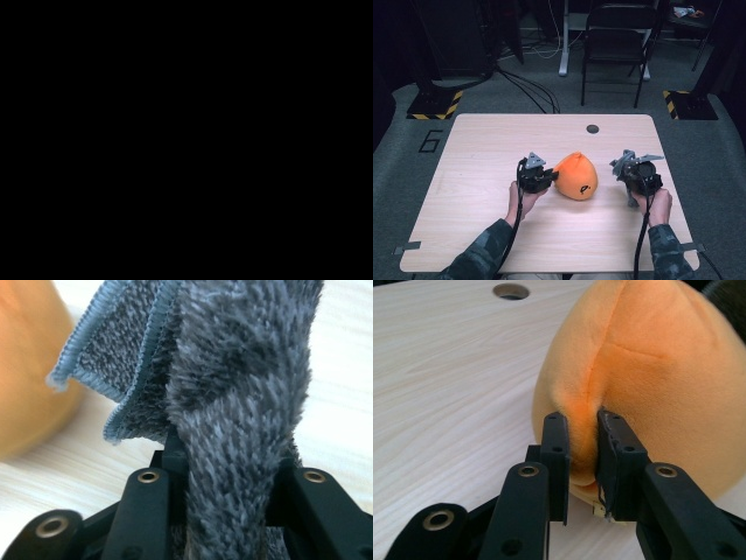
Is the camera closer to the point at (132, 454) than to the point at (298, 469)? Answer yes or no. Answer: No
What distance is the grey fuzzy cloth @ (240, 397) from the camera at? Use cm. Number only. Answer: 6.9
What depth does the camera see the point at (223, 491) at? Use cm. Number only. Answer: 7.0
What's the distance from my viewpoint to the point at (352, 413)? Use cm. Number only. Answer: 20.5
What's the distance between the grey fuzzy cloth @ (240, 397) and the point at (181, 496)? Use cm. Number only. Answer: 3.4
What is the depth value of the point at (42, 460)? Use cm. Number only. Answer: 18.8
Please verify whether the lens is less than 10 cm from the point at (181, 496). Answer yes or no. Answer: Yes
How far away from the viewer does the point at (190, 402) sit? Use cm. Number only. Answer: 7.7
